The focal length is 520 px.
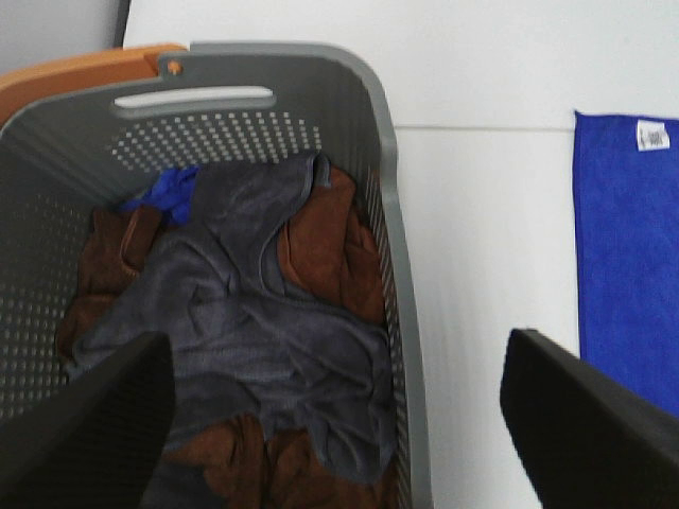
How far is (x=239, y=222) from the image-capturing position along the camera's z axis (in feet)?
1.408

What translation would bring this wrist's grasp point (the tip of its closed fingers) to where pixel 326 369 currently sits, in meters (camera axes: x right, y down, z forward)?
(-0.009, 0.077, 0.291)

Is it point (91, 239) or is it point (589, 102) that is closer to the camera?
point (91, 239)

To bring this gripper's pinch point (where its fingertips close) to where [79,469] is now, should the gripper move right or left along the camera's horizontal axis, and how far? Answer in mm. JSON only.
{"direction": "left", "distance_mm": 38}

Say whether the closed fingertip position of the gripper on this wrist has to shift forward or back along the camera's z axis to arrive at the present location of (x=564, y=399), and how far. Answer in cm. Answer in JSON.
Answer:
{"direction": "back", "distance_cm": 2.7}

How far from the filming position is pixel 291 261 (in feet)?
1.362

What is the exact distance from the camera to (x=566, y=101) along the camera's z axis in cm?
52.0

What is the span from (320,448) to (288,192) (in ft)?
0.660

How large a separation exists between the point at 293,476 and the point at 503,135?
35.9 centimetres

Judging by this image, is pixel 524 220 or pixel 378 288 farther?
pixel 524 220

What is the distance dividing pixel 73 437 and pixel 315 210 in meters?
0.361

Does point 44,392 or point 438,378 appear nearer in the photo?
point 44,392

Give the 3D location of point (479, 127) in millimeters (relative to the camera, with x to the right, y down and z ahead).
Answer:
(139, -102, 517)

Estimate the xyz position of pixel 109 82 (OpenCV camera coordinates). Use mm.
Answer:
(-150, -99, 348)

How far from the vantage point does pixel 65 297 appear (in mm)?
407

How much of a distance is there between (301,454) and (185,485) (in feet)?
0.282

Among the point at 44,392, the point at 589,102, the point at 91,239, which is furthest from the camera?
the point at 589,102

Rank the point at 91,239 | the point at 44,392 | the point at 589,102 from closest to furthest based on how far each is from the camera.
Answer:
1. the point at 44,392
2. the point at 91,239
3. the point at 589,102

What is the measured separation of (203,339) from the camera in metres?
0.402

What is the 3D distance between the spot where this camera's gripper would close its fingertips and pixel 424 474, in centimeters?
18.7

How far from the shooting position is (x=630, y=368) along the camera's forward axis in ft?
1.455

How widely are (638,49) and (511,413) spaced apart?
1.768 feet

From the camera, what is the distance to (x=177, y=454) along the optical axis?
0.382m

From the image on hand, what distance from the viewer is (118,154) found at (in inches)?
17.03

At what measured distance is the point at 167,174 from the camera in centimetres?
46.4

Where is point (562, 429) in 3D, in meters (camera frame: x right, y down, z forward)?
(0.040, 0.036, 0.095)

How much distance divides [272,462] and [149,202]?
0.240 m
